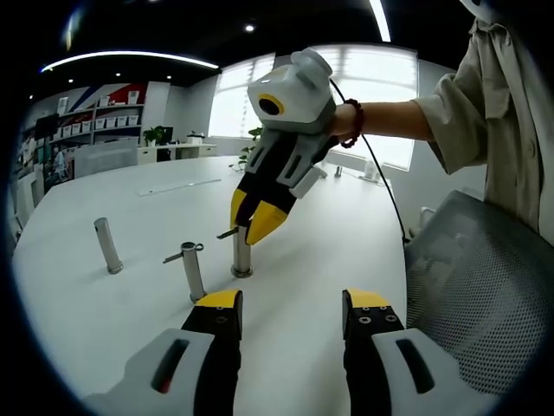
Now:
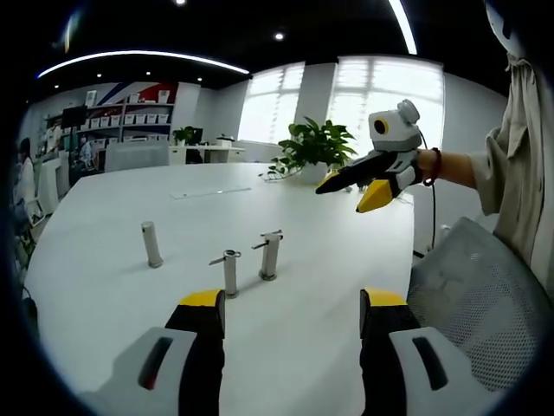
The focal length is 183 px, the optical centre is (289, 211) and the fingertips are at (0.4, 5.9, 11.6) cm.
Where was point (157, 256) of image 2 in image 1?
[115, 258]
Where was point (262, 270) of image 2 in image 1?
[235, 266]
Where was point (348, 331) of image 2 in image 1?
[332, 329]
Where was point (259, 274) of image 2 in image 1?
[231, 270]
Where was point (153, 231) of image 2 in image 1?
[107, 230]
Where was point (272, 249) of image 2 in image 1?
[243, 238]
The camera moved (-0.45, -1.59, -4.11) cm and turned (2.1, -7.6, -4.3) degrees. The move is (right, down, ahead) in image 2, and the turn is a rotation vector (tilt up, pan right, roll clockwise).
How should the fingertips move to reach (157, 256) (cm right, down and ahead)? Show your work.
In image 1: (115, 258)
Lens distortion: too large to triangulate
Depth by eye ≈ 20.5 cm
Right of the camera ≈ -18.8 cm
Down from the camera ≈ 6.3 cm
From the fingertips = (right, down, depth) - fingertips = (-18.8, 6.3, 20.5) - (0.4, 5.9, 11.6) = (-19.2, 0.4, 8.9) cm
If I closed now, would that point be between the fingertips? no
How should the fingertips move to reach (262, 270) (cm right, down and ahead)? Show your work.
In image 1: (235, 266)
Lens distortion: small
Without the rotation = (235, 266) rotated by (-2.1, 7.6, 4.3) degrees = (256, 268)
Disparity in x = 256 - 262 = -6 px, too small to triangulate
Depth by eye ≈ 24.5 cm
Right of the camera ≈ -3.7 cm
Down from the camera ≈ 8.3 cm
From the fingertips = (right, down, depth) - fingertips = (-3.7, 8.3, 24.5) - (0.4, 5.9, 11.6) = (-4.1, 2.4, 12.9) cm
If I closed now, would that point be between the fingertips? no
